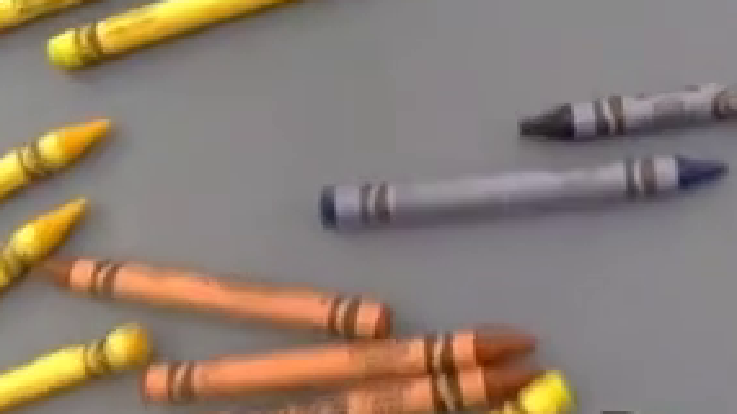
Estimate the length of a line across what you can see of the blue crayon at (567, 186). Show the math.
Real span ≈ 9.2 cm
Opposite edges: (320, 210), (725, 172)
Apparent span = √((725 − 320)² + (210 − 172)²) = 407 px
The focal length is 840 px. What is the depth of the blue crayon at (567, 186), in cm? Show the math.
Depth = focal length × real span ÷ apparent span = 840 × 9.2 ÷ 407 = 19.0 cm
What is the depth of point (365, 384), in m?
0.191
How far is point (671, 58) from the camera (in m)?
0.197
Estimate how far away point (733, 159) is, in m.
0.190
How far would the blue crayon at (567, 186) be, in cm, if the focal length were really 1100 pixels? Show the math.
Depth = focal length × real span ÷ apparent span = 1100 × 9.2 ÷ 407 = 24.9 cm
